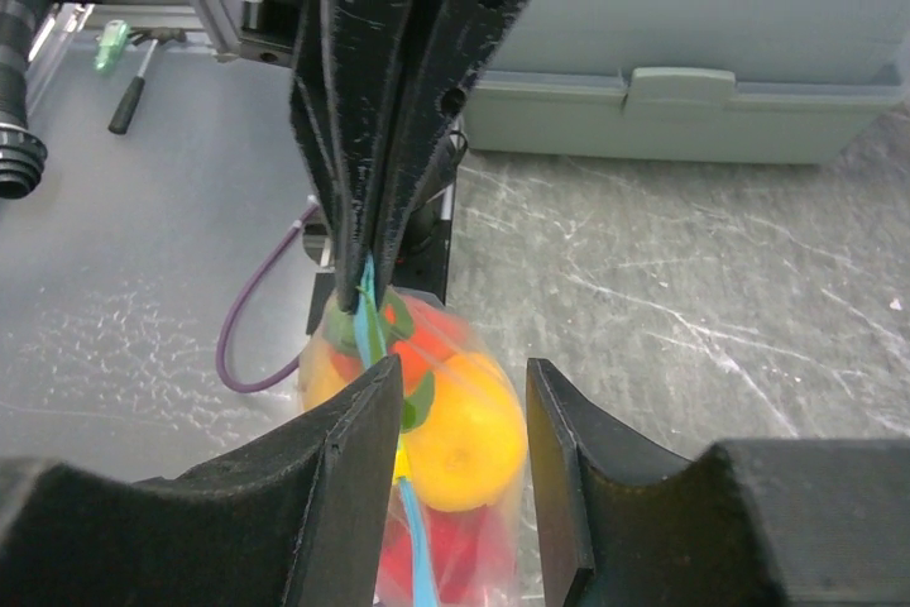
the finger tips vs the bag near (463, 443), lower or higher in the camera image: higher
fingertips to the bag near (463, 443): 132 mm
